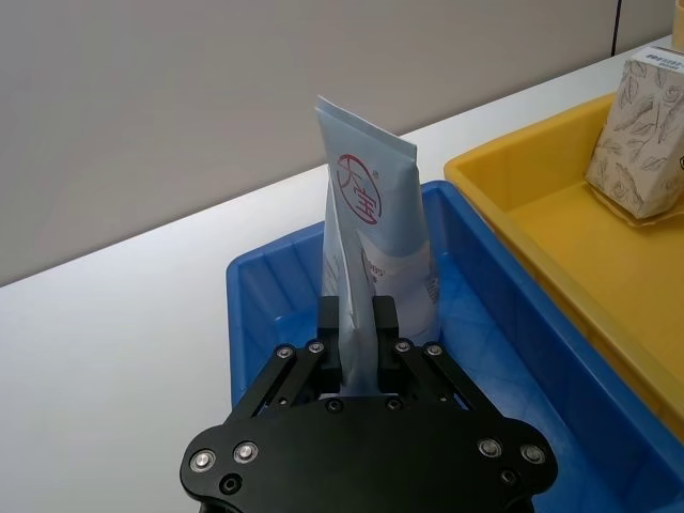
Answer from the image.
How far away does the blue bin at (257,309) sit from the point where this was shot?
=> 32.2 centimetres
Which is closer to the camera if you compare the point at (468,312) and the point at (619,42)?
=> the point at (468,312)
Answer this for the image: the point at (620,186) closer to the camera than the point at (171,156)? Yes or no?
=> yes
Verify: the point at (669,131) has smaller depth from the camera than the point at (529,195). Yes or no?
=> yes
